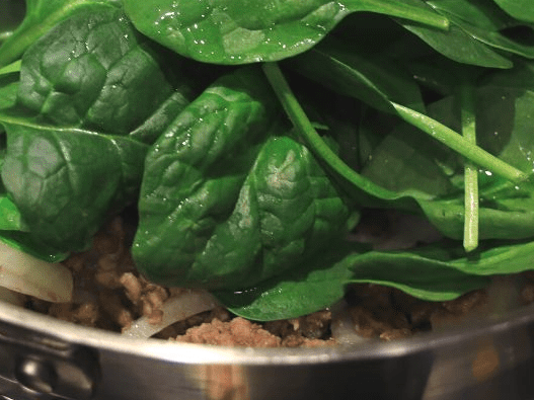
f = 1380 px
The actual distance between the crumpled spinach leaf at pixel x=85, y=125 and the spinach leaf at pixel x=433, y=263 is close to 7.6 centimeters.
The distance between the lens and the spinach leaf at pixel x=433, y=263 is 27.8 centimeters.
